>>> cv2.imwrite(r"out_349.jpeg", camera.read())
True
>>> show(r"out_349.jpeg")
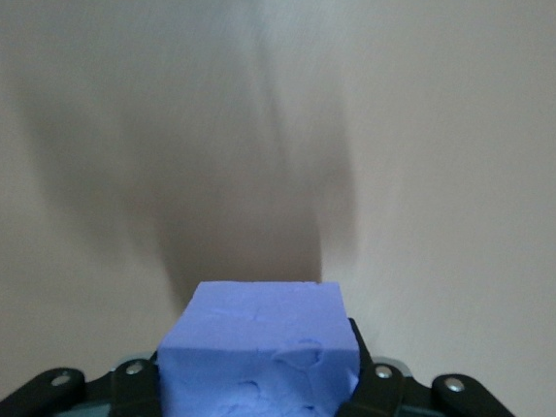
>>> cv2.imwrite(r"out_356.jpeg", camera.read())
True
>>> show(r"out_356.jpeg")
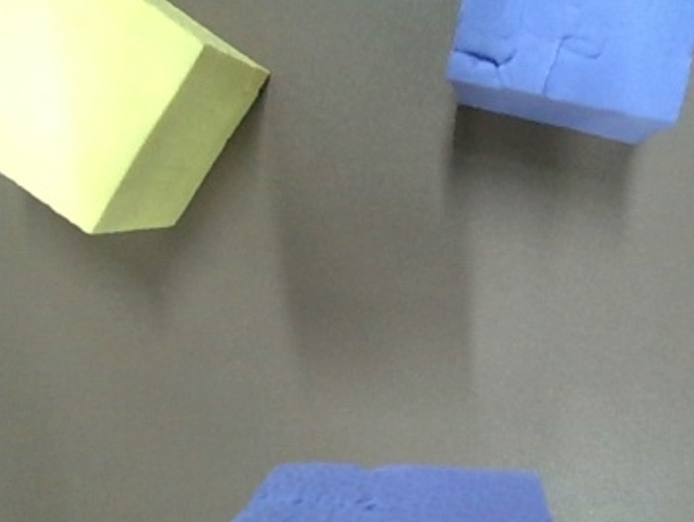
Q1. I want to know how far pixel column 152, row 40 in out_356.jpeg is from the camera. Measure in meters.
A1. I'd say 0.218 meters.

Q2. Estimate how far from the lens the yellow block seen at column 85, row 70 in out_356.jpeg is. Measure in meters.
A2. Approximately 0.223 meters.

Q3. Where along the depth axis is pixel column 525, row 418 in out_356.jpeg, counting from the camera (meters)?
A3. Looks like 0.267 meters.

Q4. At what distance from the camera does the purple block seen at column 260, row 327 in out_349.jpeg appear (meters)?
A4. Around 0.125 meters.

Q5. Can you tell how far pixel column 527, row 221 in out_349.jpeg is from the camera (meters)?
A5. Its depth is about 0.186 meters.

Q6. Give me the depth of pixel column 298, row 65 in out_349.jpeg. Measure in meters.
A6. That's 0.171 meters.

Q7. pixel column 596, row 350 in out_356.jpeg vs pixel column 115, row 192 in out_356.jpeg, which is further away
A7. I'd go with pixel column 596, row 350 in out_356.jpeg.

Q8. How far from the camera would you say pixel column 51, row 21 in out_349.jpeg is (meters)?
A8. About 0.166 meters.

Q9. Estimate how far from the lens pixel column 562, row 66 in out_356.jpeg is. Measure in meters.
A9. Roughly 0.200 meters.

